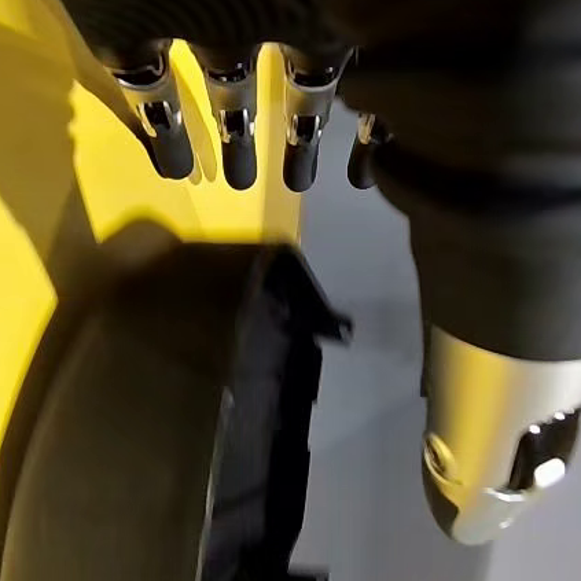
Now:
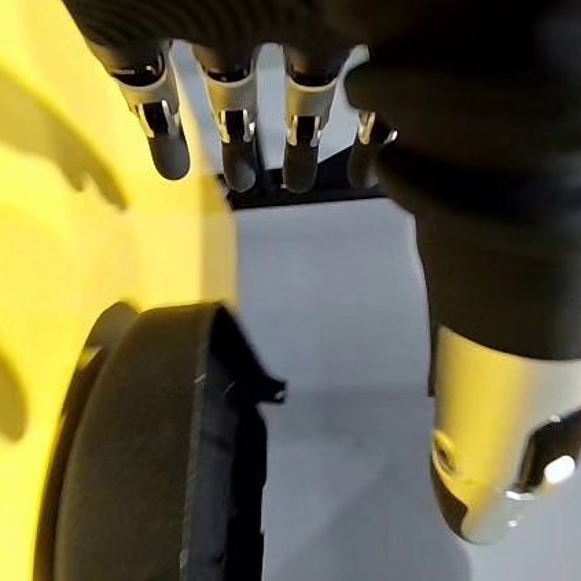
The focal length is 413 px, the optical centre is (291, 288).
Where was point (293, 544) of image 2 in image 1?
[339, 435]
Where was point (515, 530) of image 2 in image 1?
hidden
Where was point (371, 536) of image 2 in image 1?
[415, 438]
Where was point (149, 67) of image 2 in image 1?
on the gripper
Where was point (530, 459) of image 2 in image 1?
on the gripper
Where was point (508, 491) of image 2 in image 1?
on the gripper
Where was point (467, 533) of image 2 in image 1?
on the gripper
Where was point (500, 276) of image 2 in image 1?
on the gripper
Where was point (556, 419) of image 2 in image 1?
on the gripper
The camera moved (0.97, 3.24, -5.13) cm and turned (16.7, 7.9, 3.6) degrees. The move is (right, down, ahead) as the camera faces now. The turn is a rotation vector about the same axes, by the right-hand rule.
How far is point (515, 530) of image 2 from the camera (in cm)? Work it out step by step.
Same point in image 1: hidden, so can't triangulate
Depth ≈ 66.2 cm
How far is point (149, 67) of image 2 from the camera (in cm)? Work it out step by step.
Same point in image 1: it moves with the camera, so can't triangulate
Depth ≈ 10.8 cm
